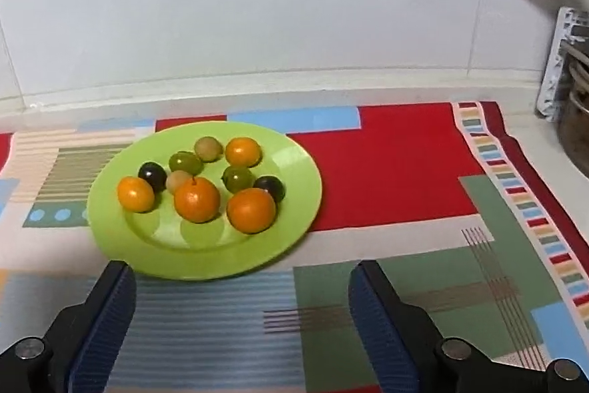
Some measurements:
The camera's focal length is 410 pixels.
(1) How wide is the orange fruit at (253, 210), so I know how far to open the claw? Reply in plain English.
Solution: I'd put it at 3.9 centimetres.
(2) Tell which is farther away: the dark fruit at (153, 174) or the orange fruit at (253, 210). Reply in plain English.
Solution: The dark fruit sits farther back.
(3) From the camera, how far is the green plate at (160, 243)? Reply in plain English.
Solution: It's about 33.4 centimetres away.
